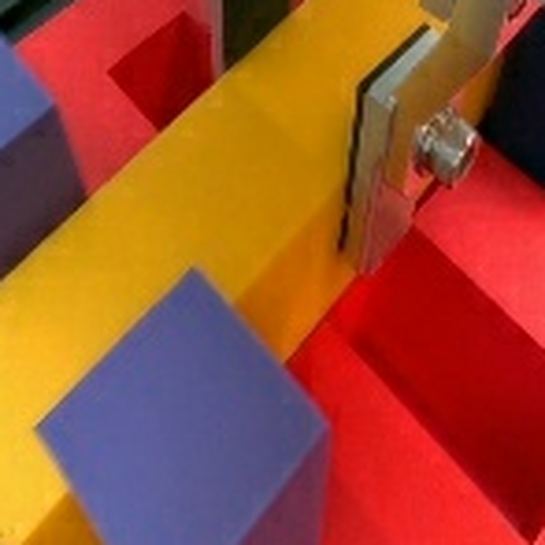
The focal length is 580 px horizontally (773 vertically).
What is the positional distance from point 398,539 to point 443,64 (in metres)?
0.07

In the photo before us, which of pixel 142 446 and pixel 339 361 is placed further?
pixel 339 361

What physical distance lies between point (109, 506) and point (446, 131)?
0.255 feet

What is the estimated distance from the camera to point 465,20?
0.10 meters

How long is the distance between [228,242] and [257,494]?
0.05 metres

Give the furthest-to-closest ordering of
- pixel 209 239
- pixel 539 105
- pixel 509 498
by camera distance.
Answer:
pixel 509 498 > pixel 539 105 > pixel 209 239

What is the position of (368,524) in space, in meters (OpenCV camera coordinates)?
(0.021, 0.042, 0.128)

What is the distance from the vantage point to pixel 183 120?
0.13m

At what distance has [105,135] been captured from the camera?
18.4cm

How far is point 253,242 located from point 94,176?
0.08 meters

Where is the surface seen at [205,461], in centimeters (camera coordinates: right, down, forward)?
(-0.9, 1.9, 7.9)

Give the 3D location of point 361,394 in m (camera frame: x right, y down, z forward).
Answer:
(0.022, 0.022, 0.141)

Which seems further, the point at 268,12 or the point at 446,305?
the point at 446,305

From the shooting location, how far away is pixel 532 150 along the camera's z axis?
164mm

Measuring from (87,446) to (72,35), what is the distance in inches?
6.14

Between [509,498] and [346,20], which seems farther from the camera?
[509,498]

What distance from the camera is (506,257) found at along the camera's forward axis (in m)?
0.16

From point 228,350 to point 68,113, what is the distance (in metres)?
0.13

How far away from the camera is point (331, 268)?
0.450 ft

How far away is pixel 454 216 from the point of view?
16.4cm

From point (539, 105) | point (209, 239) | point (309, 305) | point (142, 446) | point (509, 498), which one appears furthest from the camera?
point (509, 498)

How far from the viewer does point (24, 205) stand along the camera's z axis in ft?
0.38

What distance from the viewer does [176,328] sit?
0.288 ft
